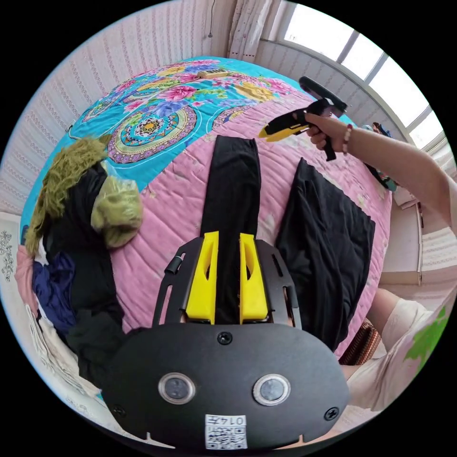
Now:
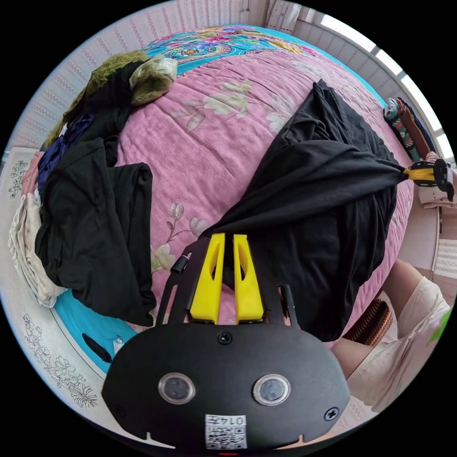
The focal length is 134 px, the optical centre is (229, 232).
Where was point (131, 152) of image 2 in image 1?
[136, 312]
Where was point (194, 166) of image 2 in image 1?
hidden
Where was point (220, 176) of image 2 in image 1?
hidden
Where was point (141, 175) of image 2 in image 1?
hidden
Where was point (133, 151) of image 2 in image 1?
[138, 311]
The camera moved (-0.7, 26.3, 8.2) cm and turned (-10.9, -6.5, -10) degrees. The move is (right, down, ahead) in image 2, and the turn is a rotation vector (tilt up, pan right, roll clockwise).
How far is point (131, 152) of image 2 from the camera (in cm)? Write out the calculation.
In image 1: (136, 312)
Lens distortion: too large to triangulate
Depth ~ 20.2 cm
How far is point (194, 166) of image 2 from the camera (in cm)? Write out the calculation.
In image 1: hidden, so can't triangulate
Depth ~ 20.5 cm
